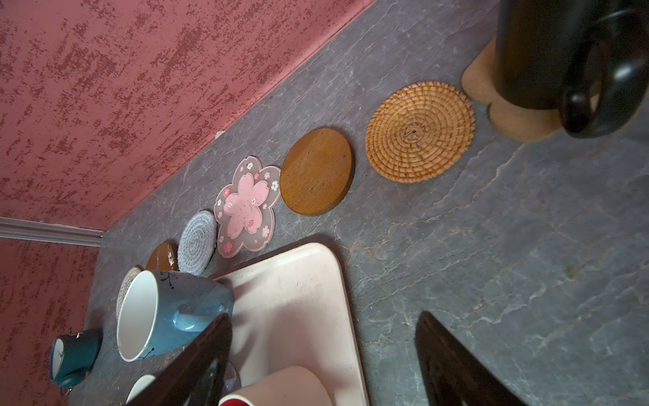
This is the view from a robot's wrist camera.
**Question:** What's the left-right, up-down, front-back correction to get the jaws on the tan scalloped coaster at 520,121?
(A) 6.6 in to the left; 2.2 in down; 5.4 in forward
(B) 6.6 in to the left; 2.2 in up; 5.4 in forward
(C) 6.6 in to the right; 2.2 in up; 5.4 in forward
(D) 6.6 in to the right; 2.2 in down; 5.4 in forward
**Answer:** (C) 6.6 in to the right; 2.2 in up; 5.4 in forward

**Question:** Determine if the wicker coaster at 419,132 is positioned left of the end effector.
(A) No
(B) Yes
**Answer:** (A) No

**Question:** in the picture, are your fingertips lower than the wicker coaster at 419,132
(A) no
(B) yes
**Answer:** (B) yes

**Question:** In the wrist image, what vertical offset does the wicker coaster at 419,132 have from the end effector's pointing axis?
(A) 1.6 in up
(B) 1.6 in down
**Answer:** (A) 1.6 in up

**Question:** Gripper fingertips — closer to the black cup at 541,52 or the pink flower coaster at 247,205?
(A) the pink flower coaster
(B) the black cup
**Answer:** (B) the black cup

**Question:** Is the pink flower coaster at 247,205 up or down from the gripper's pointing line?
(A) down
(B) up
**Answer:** (A) down

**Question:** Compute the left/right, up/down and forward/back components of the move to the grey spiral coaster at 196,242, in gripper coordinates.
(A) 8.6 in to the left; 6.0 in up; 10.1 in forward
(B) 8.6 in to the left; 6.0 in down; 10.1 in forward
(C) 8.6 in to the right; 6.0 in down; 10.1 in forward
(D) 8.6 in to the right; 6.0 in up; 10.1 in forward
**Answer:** (B) 8.6 in to the left; 6.0 in down; 10.1 in forward

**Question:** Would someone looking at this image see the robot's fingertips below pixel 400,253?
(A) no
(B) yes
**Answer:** (B) yes

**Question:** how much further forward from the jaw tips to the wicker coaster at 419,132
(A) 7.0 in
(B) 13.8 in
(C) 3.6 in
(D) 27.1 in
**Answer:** (A) 7.0 in

